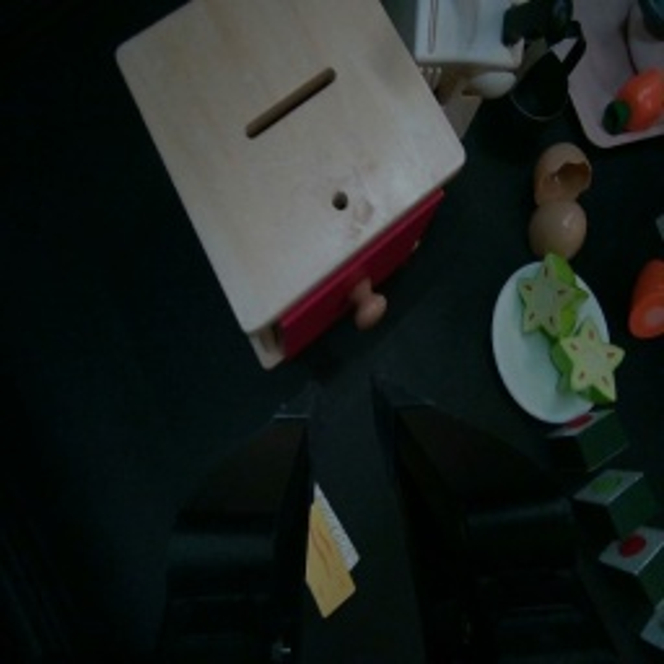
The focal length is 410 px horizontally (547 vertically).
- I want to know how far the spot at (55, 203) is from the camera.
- 42.2 centimeters.
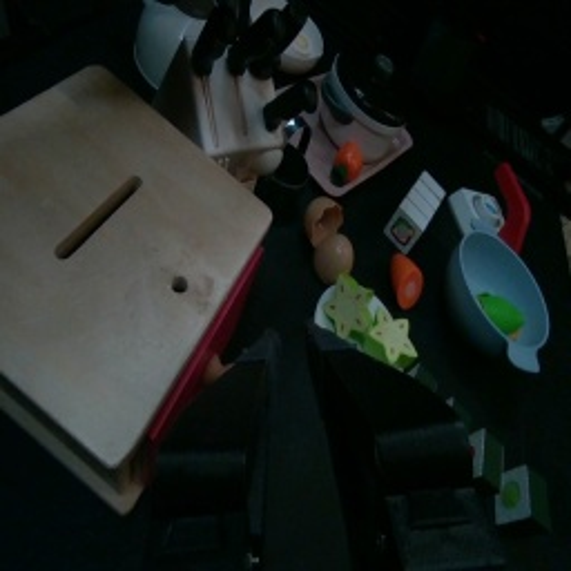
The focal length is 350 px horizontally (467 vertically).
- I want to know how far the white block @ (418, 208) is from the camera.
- 53.4 centimeters.
